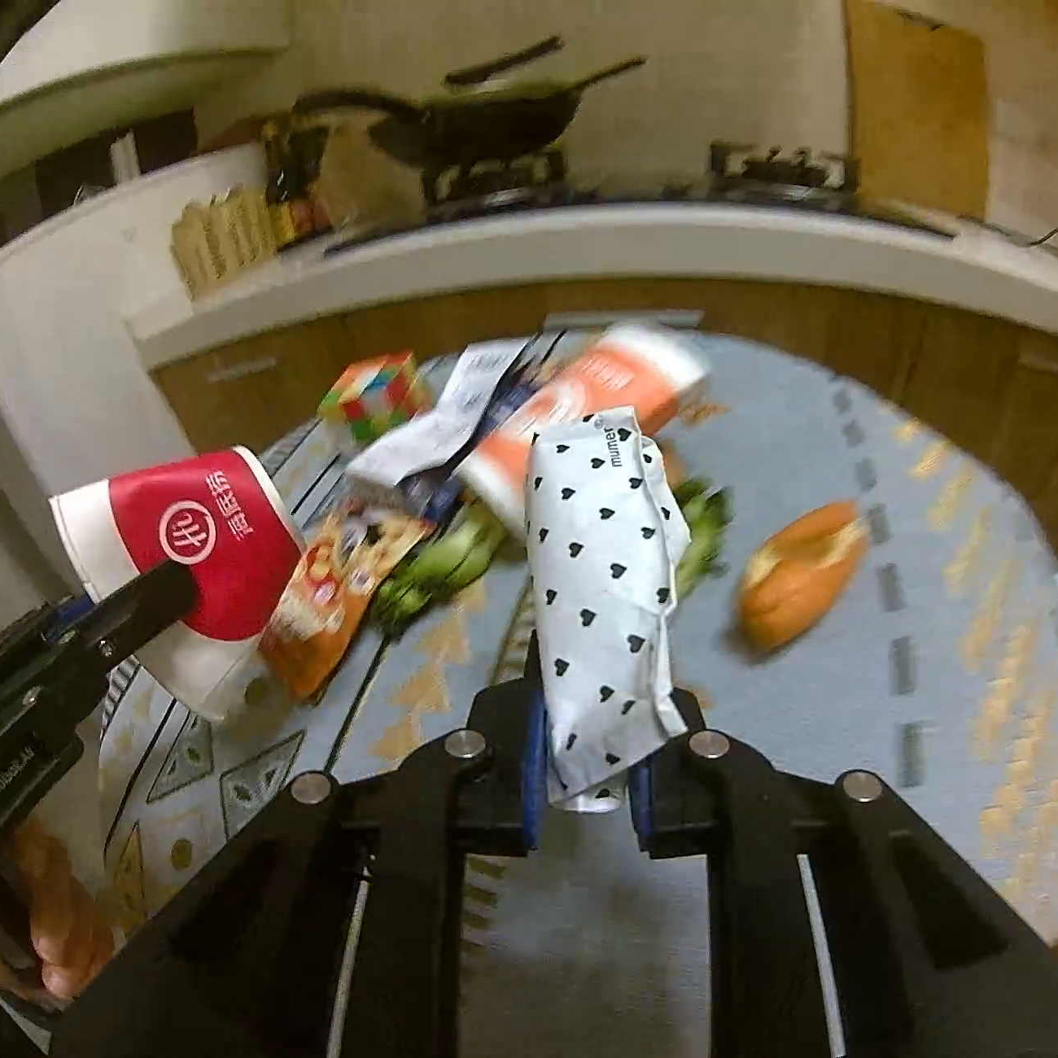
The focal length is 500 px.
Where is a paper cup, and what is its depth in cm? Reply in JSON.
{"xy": [215, 516], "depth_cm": 12.5}
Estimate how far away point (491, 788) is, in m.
0.070
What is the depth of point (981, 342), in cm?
36.8
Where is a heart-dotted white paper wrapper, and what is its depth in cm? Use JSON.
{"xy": [609, 534], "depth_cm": 10.1}
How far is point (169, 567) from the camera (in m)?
0.113
